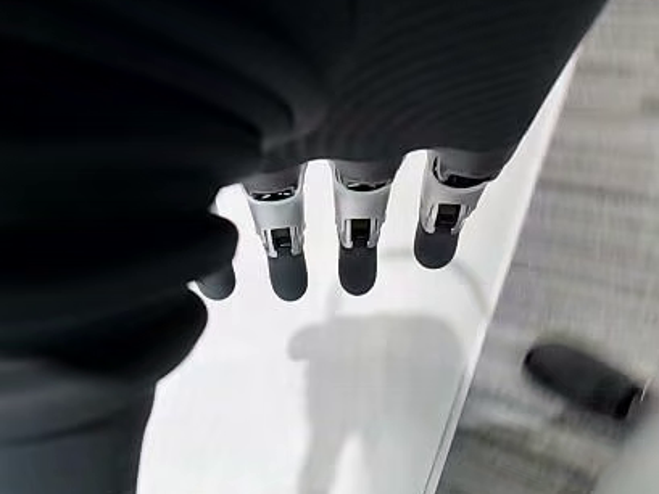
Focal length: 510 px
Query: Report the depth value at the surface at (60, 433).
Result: About 59mm.
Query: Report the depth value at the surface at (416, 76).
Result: About 75mm.
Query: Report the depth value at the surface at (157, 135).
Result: About 57mm.
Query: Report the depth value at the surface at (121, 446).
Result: About 65mm.
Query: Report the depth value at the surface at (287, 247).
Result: About 165mm.
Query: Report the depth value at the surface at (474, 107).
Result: About 86mm.
